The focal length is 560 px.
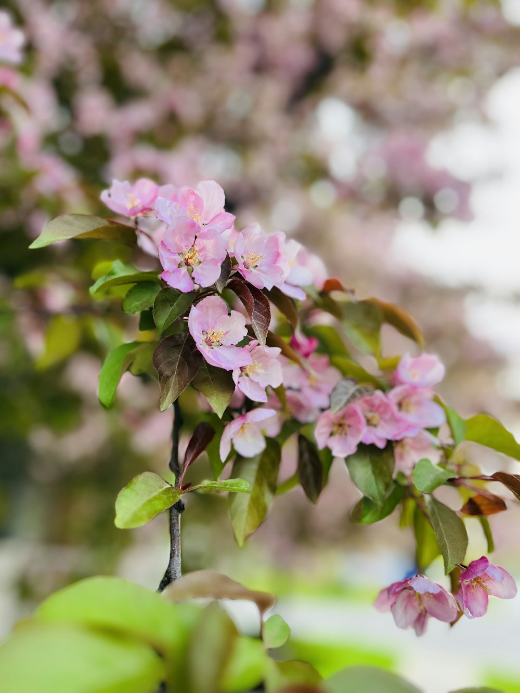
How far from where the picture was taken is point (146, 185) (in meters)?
0.54

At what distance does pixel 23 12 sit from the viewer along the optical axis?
1875 millimetres

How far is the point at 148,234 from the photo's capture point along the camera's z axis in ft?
1.85

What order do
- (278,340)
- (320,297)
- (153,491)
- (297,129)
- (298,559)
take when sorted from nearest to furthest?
1. (153,491)
2. (278,340)
3. (320,297)
4. (297,129)
5. (298,559)

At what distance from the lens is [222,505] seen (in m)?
2.33

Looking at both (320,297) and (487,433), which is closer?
(487,433)

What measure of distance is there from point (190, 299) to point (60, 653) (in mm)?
264

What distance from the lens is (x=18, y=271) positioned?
1.52 metres

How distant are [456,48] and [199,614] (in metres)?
3.10

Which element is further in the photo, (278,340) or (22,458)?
(22,458)

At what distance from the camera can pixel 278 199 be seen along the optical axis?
9.04 ft

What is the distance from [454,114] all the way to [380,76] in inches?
23.5

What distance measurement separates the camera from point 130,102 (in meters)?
2.19

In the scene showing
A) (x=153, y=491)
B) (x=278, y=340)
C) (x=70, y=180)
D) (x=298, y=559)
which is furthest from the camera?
(x=298, y=559)

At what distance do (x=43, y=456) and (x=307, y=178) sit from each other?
1.99 meters

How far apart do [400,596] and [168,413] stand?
5.47ft

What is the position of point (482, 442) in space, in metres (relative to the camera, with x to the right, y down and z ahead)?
(0.21, 0.09, 0.53)

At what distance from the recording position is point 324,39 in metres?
2.60

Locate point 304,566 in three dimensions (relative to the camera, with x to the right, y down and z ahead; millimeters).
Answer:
(360, 1763, 4449)

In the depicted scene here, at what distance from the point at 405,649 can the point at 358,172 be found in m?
4.33

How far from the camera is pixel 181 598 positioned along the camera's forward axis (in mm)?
289

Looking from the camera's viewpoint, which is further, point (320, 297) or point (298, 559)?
point (298, 559)

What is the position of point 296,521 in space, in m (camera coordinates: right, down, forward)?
(0.27, 1.29, 4.09)
